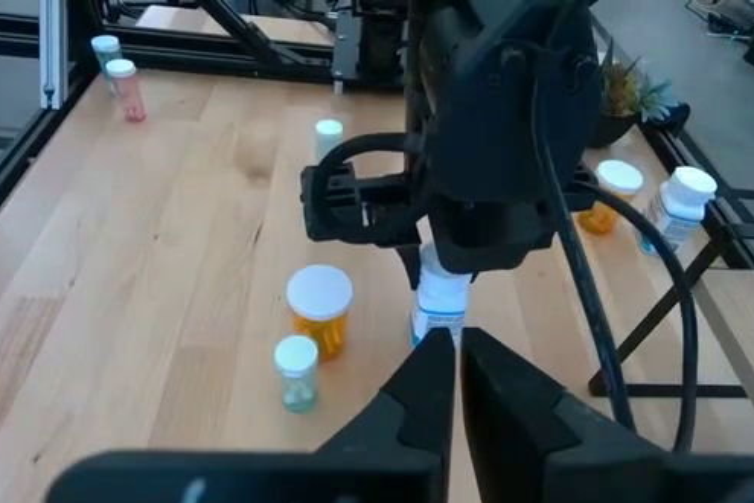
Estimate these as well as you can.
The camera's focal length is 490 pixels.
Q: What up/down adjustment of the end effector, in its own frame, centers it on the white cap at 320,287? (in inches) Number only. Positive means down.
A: 3.0
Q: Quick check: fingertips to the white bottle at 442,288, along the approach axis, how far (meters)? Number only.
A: 0.217
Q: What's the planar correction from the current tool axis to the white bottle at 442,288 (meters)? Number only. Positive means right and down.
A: (0.015, 0.074)
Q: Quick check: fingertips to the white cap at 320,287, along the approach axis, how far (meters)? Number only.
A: 0.223
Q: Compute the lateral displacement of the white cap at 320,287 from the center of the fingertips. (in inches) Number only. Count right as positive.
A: -2.7
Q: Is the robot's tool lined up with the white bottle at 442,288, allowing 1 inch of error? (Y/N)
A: N
